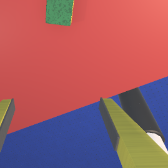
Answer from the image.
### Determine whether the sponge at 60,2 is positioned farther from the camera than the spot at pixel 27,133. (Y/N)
N.

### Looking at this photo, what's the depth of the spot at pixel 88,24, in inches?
The depth is 13.7 in.

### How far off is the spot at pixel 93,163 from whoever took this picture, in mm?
The spot at pixel 93,163 sits about 1756 mm away.

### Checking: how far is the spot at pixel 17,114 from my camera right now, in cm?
Approximately 51.1 cm.

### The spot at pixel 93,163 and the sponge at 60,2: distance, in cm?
Around 175.6 cm.

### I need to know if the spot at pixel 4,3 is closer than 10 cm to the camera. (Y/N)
N.

